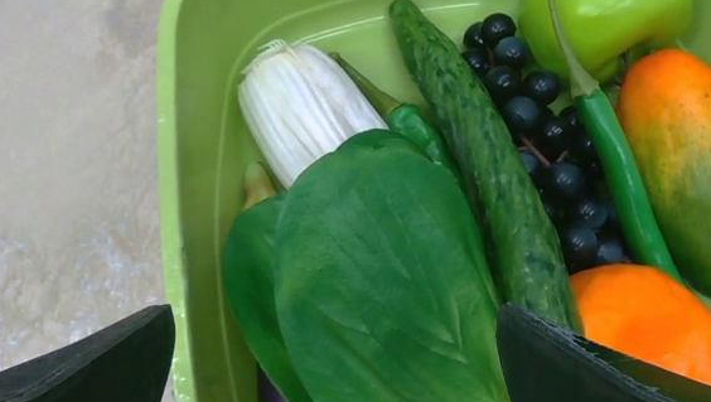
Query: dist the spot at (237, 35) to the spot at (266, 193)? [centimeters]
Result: 8.3 cm
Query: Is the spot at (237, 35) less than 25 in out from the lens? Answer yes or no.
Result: yes
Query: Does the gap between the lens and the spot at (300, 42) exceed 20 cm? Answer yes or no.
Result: yes
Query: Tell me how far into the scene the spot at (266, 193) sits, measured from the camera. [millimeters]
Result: 269 mm
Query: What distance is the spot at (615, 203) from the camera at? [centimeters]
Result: 25.2 cm
